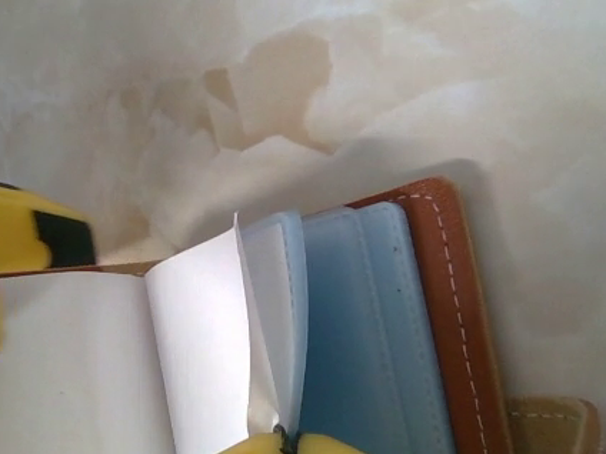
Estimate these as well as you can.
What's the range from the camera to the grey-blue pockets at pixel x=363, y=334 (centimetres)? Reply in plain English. Looks like 10.3 cm.
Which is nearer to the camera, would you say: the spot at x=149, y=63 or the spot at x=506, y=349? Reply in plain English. That would be the spot at x=506, y=349.
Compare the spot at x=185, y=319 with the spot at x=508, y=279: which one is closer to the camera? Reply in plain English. The spot at x=508, y=279 is the nearer one.
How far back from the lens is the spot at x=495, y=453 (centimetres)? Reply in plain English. Estimated at 9.3 cm.
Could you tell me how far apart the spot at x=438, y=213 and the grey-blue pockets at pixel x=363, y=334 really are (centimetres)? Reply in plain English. 2.6 cm or so.
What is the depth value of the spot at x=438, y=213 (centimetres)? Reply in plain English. Maybe 10.3 cm.
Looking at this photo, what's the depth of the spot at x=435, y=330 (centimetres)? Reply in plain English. Looks like 10.0 cm.
